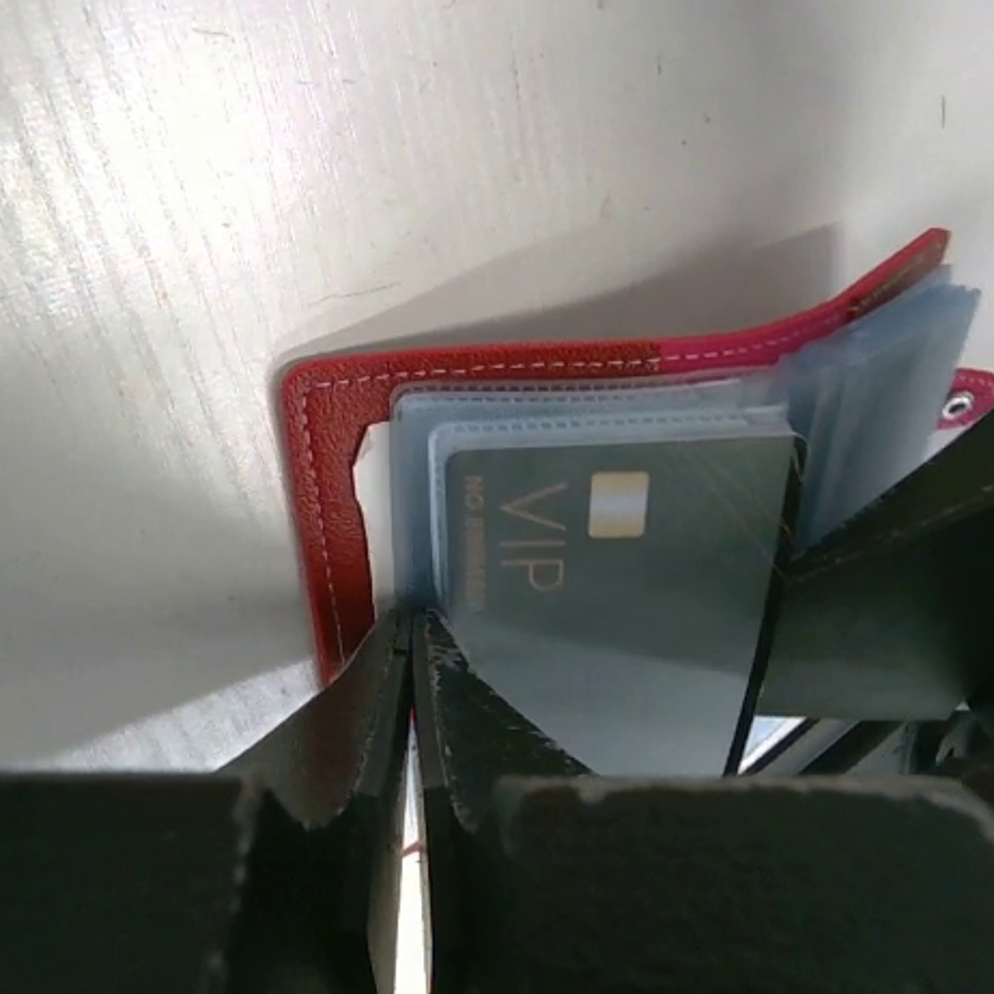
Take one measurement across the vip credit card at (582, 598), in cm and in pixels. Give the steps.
Physical size ≈ 5.5 cm
Edge pixels: (441, 602), (768, 594)
Size in pixels = √((768 − 441)² + (602 − 594)²) = 327 px
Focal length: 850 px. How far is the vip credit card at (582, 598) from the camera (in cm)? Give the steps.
Depth = focal length × physical size ÷ size in pixels = 850 × 5.5 ÷ 327 = 14.3 cm
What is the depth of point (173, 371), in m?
0.11
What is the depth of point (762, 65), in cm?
16.0
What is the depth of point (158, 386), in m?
0.11
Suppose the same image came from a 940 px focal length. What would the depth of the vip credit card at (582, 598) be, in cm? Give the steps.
Depth = focal length × physical size ÷ size in pixels = 940 × 5.5 ÷ 327 = 15.8 cm
